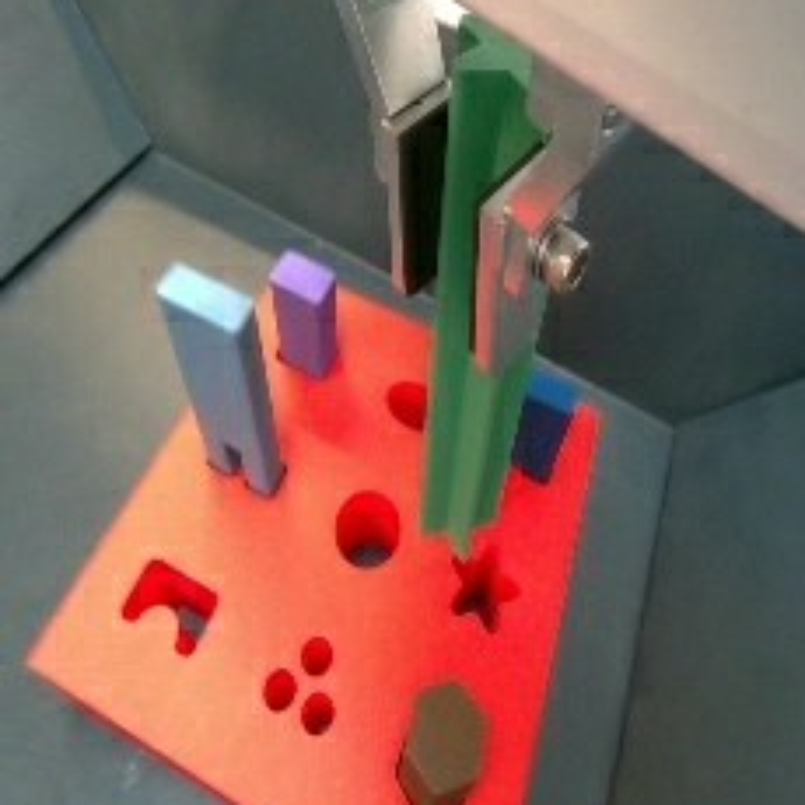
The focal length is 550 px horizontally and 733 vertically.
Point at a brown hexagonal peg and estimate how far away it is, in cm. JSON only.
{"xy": [439, 757], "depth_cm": 20.3}
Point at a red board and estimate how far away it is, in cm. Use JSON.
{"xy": [211, 607], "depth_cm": 29.0}
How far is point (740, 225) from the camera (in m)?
0.333
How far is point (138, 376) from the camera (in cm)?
38.9
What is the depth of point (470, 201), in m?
0.149
